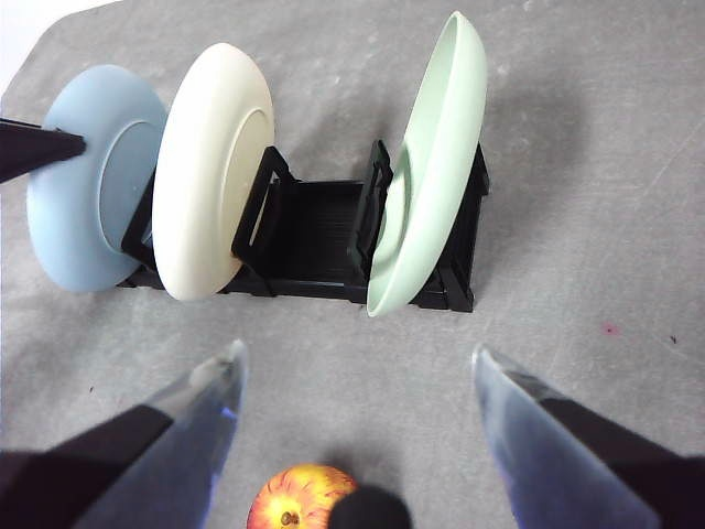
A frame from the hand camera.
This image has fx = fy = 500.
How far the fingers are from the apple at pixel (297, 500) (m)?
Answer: 0.199 meters
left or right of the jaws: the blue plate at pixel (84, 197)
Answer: left
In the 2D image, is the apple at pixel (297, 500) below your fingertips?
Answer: yes
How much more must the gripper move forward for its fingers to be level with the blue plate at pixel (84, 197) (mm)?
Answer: 258 millimeters
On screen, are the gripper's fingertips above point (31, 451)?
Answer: yes
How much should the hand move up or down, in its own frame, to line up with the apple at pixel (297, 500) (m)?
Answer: 0.164 meters down
